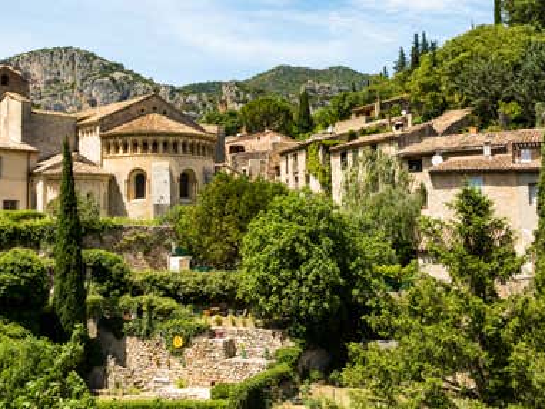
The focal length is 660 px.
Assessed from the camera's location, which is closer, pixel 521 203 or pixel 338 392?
pixel 338 392

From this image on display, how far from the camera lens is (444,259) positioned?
59.8 ft

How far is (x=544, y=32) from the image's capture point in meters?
65.3

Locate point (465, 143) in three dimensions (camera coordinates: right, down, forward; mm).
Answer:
(11218, -3530, 37978)

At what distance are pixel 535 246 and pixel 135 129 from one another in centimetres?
2705

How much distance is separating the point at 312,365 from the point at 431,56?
4831 centimetres

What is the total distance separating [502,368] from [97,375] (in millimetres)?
18975

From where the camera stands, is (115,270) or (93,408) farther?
(115,270)

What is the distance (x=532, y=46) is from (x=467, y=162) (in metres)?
24.9

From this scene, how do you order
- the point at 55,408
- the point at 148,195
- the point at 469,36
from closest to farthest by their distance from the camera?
the point at 55,408 → the point at 148,195 → the point at 469,36

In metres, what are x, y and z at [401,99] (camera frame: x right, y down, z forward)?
(14.98, -12.23, 76.20)

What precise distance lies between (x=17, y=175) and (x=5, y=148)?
6.26ft

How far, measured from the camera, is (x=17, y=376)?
70.6 ft

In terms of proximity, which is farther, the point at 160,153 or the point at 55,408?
the point at 160,153

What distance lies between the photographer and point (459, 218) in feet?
64.4

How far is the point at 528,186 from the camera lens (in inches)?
1303

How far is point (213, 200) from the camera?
36.4 meters

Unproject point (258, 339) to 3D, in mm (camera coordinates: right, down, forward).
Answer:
(-654, 6198, 30124)

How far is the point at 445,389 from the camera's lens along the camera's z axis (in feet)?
61.4

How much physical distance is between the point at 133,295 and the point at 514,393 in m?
20.1

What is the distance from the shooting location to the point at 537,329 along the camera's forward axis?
18070 mm

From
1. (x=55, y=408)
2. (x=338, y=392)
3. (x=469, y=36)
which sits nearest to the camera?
(x=55, y=408)

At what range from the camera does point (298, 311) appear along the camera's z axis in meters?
28.9
